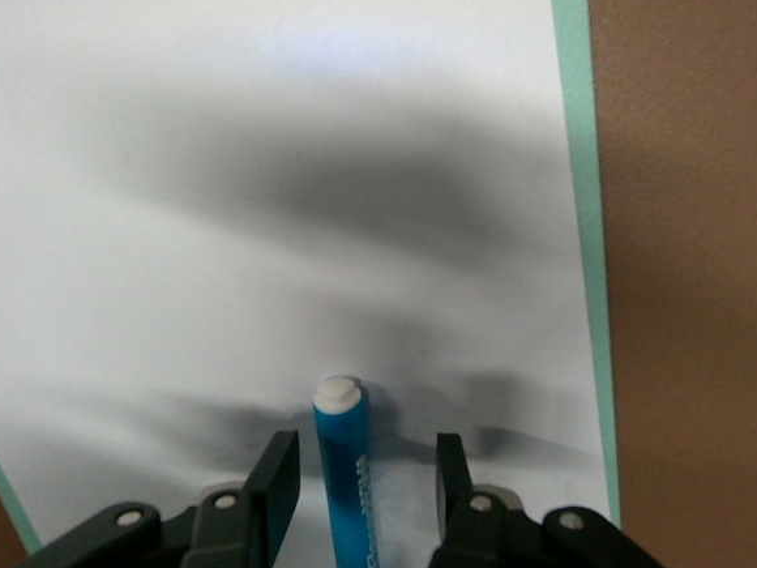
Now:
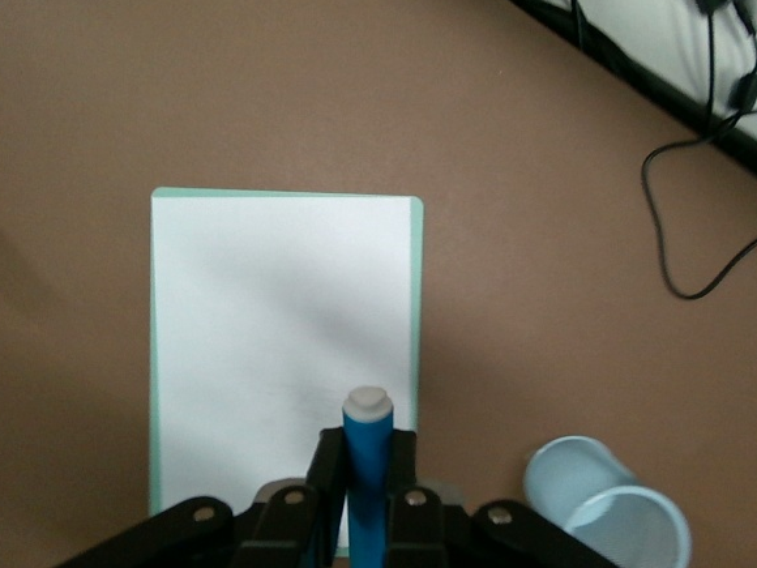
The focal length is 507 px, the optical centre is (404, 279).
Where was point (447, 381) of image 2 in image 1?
[686, 345]
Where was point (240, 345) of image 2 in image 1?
[145, 352]
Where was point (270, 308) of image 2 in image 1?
[186, 248]
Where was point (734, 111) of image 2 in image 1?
out of view
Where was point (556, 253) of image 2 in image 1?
out of view
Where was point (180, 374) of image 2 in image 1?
[37, 438]
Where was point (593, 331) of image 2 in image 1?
out of view
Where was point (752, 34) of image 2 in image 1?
out of view
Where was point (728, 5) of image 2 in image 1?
out of view
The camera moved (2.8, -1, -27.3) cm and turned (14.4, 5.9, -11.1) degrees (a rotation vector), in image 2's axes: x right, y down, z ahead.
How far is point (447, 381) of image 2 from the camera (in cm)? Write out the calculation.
In image 1: (686, 345)
Lens distortion: small
Without the rotation = (686, 345) rotated by (-14.4, -5.9, 11.1) degrees = (610, 526)
Shift in x = 610 − 447 = 163 px
Pixels from centre = 610 − 404 = 206 px
Depth = (focal length × move right − pixels from centre × move ahead) ÷ shift = (507 × 2.8 − 206 × (-27.3)) ÷ 163 = (1419.6 − (-5623.8)) ÷ 163 = 7043.4 ÷ 163 = 43.2 cm
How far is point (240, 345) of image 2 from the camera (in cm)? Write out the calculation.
In image 1: (145, 352)
Lens distortion: small
Without the rotation = (145, 352) rotated by (-14.4, -5.9, 11.1) degrees = (33, 433)
Shift in x = 33 − 240 = -207 px
Pixels from centre = 33 − 404 = -371 px
Depth = (focal length × move right − pixels from centre × move ahead) ÷ shift = (507 × 2.8 − (-371) × (-27.3)) ÷ (-207) = (1419.6 − 10128.3) ÷ (-207) = -8708.7 ÷ (-207) = 42.1 cm
